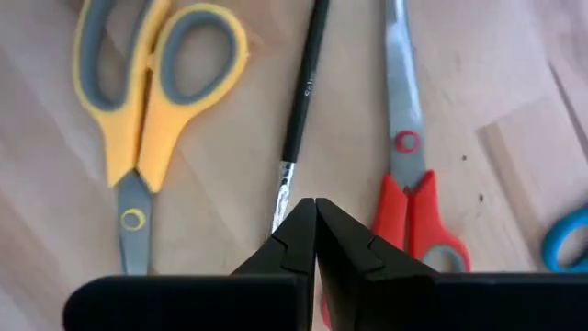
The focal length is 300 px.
Question: What distance is the point at (363, 56) from the camera at, in inches?
Answer: 5.5 inches

Question: What distance is the yellow-handled scissors at (147, 101) from the camera at, in inches?
Answer: 5.4 inches

Question: What distance is the brush at (304, 87) from the camera at, in inches?
Answer: 5.5 inches

Question: What distance is the point at (428, 175) from the camera at, in inches?
Answer: 5.6 inches

Question: What distance is the point at (254, 199) from the camera at, in inches?
Answer: 5.9 inches

